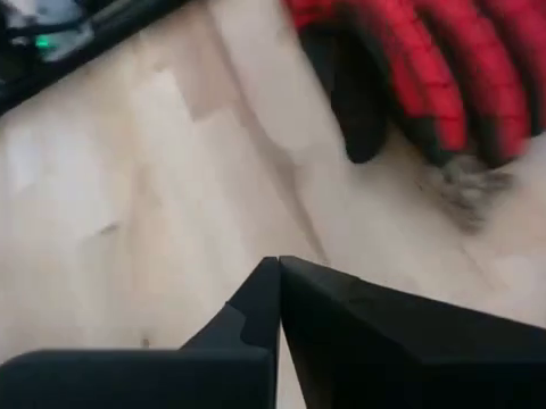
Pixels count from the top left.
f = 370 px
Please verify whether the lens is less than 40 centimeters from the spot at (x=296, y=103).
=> Yes
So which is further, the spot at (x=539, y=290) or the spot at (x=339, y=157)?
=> The spot at (x=339, y=157)
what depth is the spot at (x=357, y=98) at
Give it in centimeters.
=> 24.9 centimeters
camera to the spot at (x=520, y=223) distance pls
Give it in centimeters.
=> 23.9 centimeters
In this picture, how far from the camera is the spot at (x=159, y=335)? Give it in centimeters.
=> 26.0 centimeters
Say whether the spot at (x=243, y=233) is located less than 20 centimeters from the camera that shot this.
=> No
